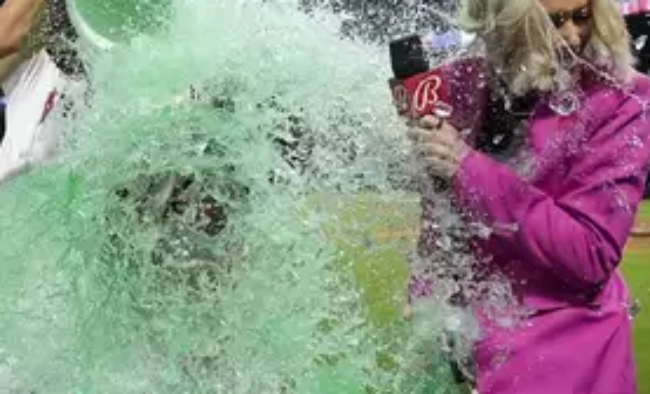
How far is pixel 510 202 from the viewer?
2.02 m

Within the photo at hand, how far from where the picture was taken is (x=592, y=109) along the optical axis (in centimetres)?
213

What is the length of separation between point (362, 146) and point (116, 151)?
49cm

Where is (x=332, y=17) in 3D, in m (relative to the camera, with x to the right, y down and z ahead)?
(0.01, -0.37, 2.23)

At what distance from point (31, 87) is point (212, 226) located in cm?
147

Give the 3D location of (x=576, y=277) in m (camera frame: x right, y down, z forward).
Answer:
(0.46, 0.15, 2.05)

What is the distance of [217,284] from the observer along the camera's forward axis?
2.06m

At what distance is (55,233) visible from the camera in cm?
210

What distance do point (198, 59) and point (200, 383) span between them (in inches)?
25.1

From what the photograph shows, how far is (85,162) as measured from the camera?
2.04 meters

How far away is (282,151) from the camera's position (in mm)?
2071

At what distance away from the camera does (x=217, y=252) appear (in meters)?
2.05

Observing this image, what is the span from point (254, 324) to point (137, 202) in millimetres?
331

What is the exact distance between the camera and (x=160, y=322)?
2052mm

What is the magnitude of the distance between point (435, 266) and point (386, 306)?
0.45 feet

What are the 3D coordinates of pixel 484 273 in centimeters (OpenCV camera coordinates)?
(31, 15, 219)

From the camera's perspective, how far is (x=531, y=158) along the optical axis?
2170 millimetres

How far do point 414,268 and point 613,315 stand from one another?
40 cm
